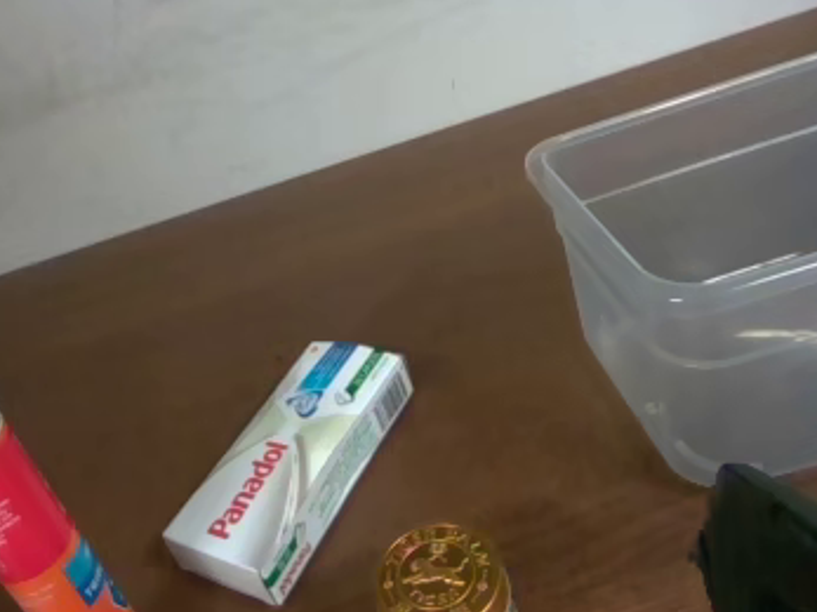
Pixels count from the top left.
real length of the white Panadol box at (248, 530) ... 11.7 centimetres
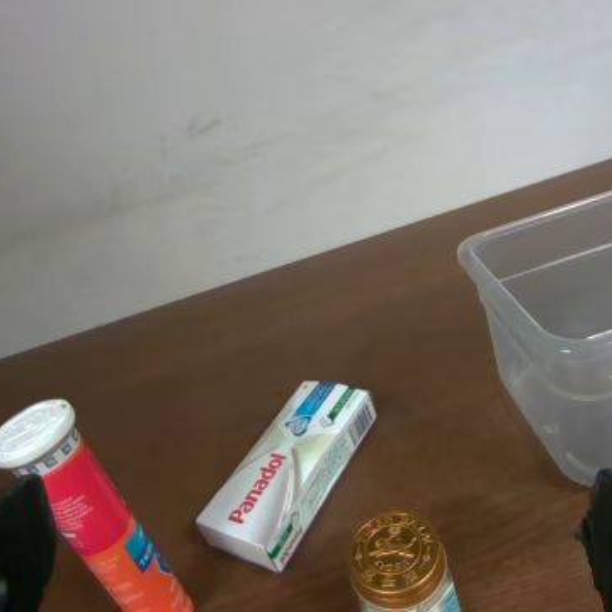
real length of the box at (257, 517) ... 11.8 centimetres
